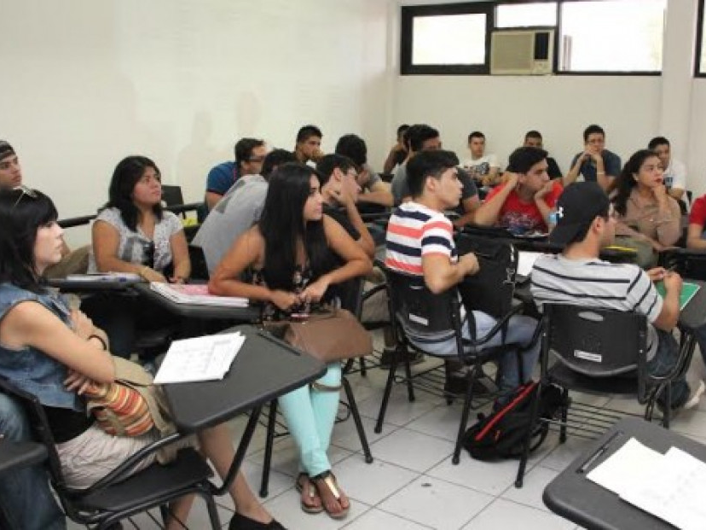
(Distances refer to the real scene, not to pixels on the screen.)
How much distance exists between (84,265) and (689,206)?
5008 millimetres

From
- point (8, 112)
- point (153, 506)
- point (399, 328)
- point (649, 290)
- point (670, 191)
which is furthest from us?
point (670, 191)

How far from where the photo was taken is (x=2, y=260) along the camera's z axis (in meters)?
1.95

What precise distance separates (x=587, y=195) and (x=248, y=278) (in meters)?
1.32

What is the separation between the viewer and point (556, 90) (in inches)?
288

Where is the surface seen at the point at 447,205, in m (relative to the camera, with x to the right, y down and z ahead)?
(0.40, -0.26, 3.31)

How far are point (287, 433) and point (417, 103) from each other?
5591 millimetres

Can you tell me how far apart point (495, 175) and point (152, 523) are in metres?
5.17

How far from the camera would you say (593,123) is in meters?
7.13

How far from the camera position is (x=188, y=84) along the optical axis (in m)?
6.10

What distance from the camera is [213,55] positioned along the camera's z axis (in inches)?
247

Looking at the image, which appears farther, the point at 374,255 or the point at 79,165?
the point at 79,165

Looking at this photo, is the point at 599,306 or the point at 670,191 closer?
the point at 599,306

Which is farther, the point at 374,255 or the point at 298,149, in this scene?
the point at 298,149

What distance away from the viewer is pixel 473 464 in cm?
313

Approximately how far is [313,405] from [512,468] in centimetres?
85

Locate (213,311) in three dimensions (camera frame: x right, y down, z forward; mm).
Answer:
(-480, 162, 2704)

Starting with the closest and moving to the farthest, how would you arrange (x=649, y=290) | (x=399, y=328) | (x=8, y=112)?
(x=649, y=290)
(x=399, y=328)
(x=8, y=112)

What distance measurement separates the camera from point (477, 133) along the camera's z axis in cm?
755

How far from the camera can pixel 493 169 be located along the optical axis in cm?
731

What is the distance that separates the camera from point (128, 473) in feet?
6.60

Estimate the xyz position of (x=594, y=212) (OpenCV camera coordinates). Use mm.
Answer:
(864, -189, 2749)

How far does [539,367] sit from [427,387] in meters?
0.88
